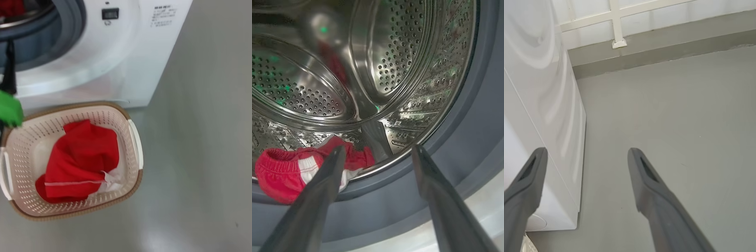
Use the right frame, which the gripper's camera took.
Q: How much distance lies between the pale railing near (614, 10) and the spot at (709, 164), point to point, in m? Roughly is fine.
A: Roughly 0.75 meters.
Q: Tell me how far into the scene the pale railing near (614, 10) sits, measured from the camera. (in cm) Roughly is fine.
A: 91 centimeters from the camera.
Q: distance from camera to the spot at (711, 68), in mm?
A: Looks like 893 millimeters.
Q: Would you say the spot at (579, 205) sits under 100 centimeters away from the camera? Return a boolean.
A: true
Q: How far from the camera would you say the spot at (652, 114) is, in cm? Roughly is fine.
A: The depth is 73 centimeters.
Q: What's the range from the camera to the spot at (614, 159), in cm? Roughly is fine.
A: About 60 centimeters from the camera.
